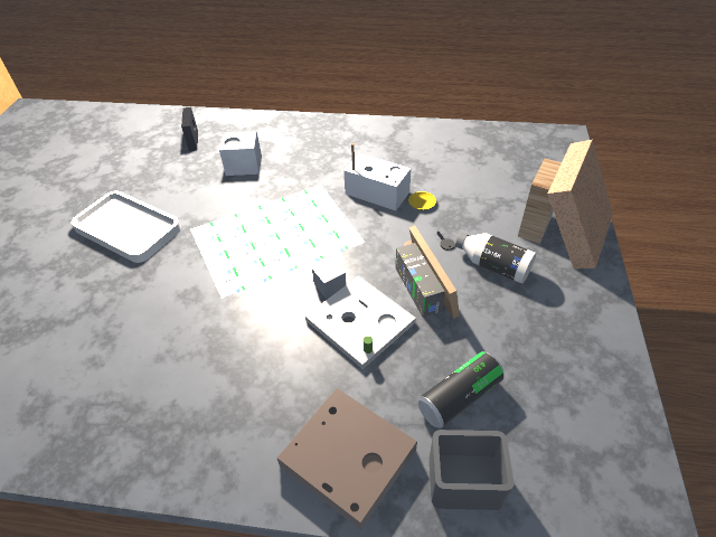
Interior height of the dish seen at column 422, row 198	0.7 cm
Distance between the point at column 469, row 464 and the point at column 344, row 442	17.7 cm
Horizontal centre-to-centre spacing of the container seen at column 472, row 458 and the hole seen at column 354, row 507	15.8 cm
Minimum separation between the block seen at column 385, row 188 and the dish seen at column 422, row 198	1.0 cm
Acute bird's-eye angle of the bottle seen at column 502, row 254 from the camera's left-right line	34°
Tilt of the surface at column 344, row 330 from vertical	90°
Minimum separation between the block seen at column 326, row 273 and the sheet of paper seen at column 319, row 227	4.5 cm
